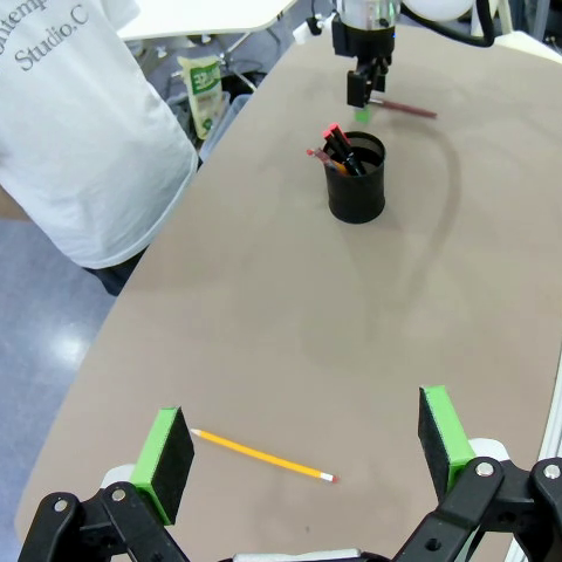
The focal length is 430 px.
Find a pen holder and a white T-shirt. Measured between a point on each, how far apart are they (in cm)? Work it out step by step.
Pen holder: at (356, 196), depth ≈ 54.1 cm
White T-shirt: at (35, 96), depth ≈ 49.5 cm
Difference across the image ≈ 48.8 cm
Depth difference = 54.1 - 49.5 = 4.6 cm
Total distance = √(difference across the image² + depth difference²) = √(48.8² + 4.6²) = 49.0 cm
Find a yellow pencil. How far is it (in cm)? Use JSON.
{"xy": [203, 433], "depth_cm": 48.2}
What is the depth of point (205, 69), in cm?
172.5
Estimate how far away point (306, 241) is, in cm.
59.1
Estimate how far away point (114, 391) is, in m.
0.531
